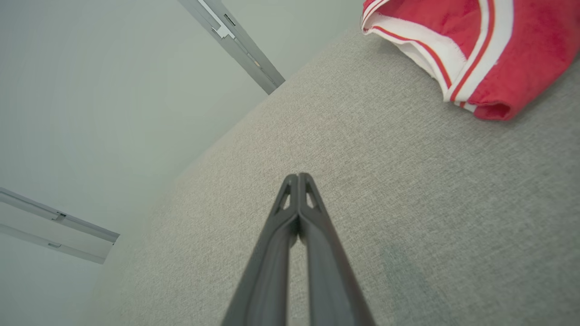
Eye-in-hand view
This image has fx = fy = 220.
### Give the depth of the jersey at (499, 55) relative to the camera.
About 136 mm

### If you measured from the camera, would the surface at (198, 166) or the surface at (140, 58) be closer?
The surface at (198, 166)

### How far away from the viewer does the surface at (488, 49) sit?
About 142 mm

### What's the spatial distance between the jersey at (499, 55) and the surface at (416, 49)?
About 74 mm

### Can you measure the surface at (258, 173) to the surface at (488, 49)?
About 235 mm

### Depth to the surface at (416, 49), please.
About 199 mm

